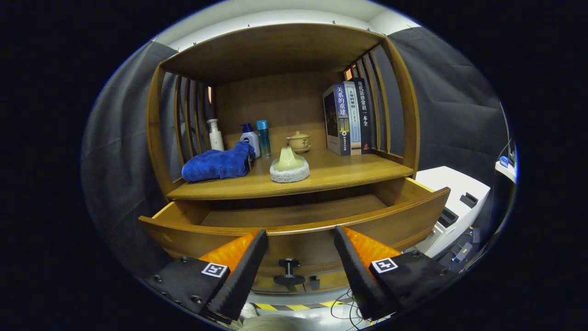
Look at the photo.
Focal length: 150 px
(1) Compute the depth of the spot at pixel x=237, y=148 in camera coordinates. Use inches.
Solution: The camera sees the spot at pixel x=237, y=148 at a depth of 14.9 in.
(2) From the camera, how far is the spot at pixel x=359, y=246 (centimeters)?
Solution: Relative to the camera, the spot at pixel x=359, y=246 sits at a depth of 9.5 cm.
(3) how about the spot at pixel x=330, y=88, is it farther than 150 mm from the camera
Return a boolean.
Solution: True
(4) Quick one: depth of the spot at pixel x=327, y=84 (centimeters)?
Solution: Measured from the camera, the spot at pixel x=327, y=84 is 49.6 cm away.
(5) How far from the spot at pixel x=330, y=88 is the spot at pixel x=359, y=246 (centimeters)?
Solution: The 3D distance between the spot at pixel x=359, y=246 and the spot at pixel x=330, y=88 comes to 44.6 cm.
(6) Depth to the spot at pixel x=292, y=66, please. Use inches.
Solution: The depth of the spot at pixel x=292, y=66 is 16.5 in.
